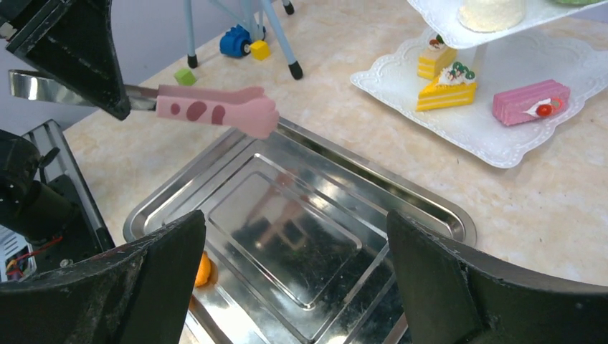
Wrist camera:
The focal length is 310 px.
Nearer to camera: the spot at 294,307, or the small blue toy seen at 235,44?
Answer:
The spot at 294,307
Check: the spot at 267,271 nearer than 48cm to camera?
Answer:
Yes
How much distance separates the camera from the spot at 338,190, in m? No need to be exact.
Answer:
About 0.36m
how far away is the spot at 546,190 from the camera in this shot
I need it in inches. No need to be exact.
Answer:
About 12in
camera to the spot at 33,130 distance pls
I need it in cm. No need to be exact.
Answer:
About 61cm
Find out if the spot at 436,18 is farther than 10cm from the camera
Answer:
Yes
